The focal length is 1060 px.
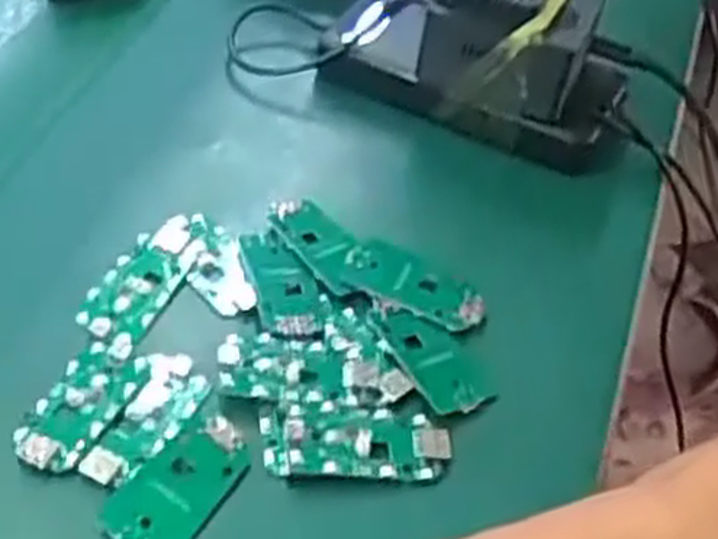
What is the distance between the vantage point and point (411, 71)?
552mm

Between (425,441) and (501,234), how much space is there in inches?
5.34

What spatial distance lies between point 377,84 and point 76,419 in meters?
0.251

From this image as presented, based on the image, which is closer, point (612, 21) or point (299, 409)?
point (299, 409)

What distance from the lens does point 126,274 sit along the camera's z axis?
466 millimetres

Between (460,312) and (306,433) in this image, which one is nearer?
(306,433)

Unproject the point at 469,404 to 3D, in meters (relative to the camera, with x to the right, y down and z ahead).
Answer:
(0.044, 0.055, 0.442)

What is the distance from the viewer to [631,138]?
1.841ft

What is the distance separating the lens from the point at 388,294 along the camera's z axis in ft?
1.552

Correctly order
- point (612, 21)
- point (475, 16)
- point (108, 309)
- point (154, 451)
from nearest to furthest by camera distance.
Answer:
point (154, 451)
point (108, 309)
point (475, 16)
point (612, 21)

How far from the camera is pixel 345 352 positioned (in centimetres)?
45.1

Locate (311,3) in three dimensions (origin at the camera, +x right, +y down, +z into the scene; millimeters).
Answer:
(-28, -157, 621)

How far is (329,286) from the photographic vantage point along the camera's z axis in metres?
0.474

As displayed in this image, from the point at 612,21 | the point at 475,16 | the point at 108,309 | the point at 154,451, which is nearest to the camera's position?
the point at 154,451

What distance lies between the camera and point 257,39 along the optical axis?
0.599 metres

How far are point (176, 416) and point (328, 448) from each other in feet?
0.203

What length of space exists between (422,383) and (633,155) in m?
0.195

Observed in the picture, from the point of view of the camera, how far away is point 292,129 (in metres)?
0.568

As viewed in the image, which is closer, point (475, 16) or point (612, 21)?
point (475, 16)

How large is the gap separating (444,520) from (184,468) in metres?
0.102

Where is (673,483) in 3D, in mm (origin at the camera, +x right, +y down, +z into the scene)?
(79, 54, 282)

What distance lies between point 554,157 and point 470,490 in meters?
0.205

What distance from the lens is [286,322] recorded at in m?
0.455
